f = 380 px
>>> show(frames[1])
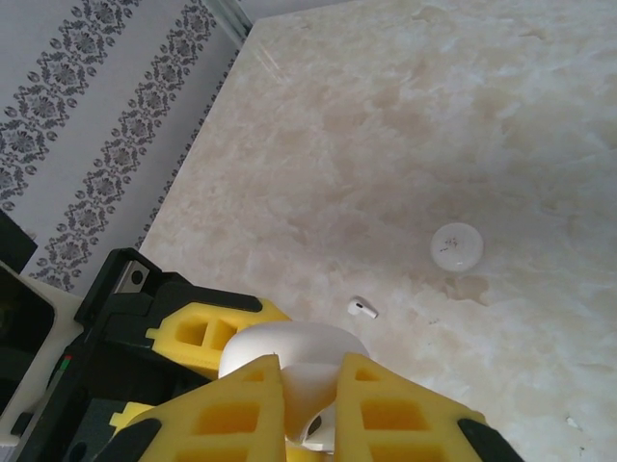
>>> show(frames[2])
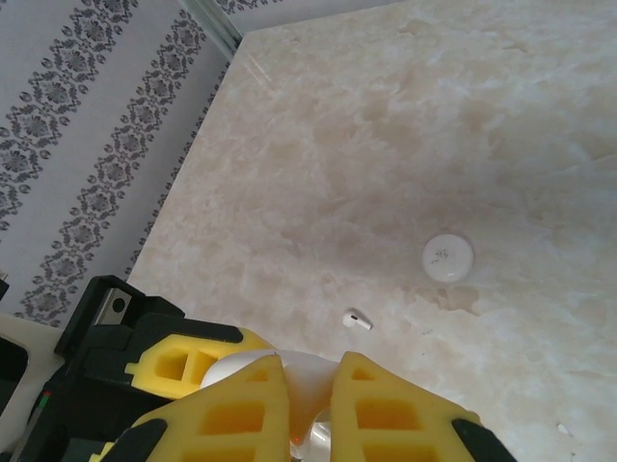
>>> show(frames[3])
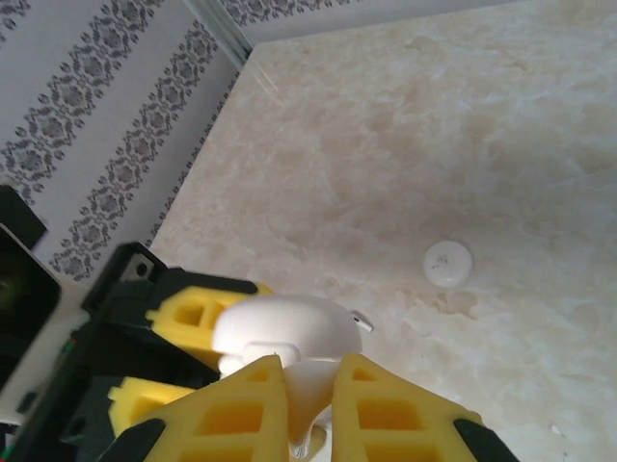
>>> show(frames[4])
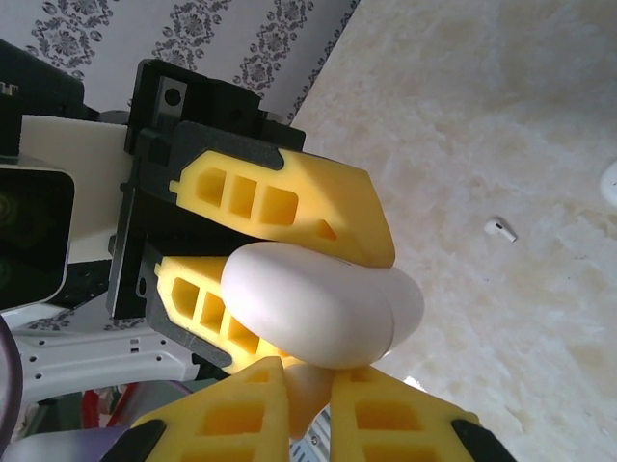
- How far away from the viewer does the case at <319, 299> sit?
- Approx. 7.5cm
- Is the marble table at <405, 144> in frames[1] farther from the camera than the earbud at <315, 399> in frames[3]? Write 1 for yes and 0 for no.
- 1
